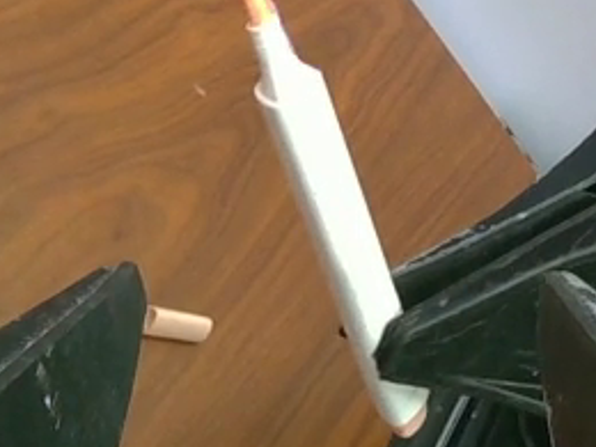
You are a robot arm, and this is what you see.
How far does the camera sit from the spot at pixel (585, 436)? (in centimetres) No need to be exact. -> Estimated at 12 centimetres.
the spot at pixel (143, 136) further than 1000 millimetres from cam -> Nope.
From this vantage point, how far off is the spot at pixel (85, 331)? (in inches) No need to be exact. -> Roughly 5 inches.
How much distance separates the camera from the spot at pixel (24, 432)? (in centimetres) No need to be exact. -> Depth: 11 centimetres.
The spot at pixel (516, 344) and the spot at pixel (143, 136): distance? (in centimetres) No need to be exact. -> Just about 29 centimetres.
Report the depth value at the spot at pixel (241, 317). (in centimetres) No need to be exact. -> Depth: 44 centimetres.
